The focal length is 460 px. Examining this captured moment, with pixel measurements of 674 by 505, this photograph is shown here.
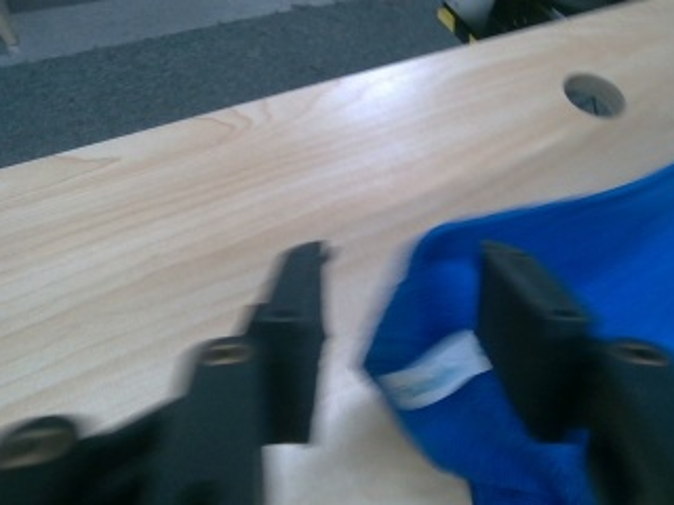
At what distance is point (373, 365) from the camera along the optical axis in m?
0.174

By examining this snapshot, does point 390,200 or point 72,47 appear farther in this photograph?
point 72,47

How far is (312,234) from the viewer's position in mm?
257

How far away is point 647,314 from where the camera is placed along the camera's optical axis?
0.737ft

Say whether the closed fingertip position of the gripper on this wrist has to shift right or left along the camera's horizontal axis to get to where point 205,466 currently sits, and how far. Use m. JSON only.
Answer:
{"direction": "left", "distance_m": 0.028}

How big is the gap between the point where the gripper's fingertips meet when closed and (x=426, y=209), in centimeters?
16.7

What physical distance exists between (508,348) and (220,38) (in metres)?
1.335

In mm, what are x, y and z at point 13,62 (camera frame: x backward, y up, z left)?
(-1127, 461, 780)

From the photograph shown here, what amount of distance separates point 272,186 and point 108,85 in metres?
1.048

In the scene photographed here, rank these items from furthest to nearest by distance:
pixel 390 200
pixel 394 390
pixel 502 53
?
pixel 502 53 > pixel 390 200 > pixel 394 390

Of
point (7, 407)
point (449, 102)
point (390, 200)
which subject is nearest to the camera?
point (7, 407)

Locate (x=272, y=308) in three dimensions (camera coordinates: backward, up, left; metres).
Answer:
(-0.077, -0.009, 0.011)

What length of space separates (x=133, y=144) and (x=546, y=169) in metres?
0.263

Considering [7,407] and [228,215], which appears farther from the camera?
[228,215]

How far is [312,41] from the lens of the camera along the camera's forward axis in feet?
4.135

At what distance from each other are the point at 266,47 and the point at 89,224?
1.118m

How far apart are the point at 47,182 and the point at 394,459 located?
23.7cm

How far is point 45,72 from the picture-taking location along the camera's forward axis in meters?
1.118

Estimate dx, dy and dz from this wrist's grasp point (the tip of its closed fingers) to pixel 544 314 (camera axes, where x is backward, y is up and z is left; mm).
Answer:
(38, -3, -21)

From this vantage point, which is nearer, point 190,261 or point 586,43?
point 190,261

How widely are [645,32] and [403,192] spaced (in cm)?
30.4

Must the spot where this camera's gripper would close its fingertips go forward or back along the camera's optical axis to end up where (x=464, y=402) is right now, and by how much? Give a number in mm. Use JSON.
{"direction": "forward", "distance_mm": 63}

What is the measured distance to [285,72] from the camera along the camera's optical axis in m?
1.185

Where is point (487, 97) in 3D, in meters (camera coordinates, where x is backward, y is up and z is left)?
(-0.328, 0.113, -0.110)

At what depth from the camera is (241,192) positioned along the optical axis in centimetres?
26.8

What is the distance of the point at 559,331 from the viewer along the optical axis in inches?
2.85

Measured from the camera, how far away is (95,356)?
21.4 centimetres
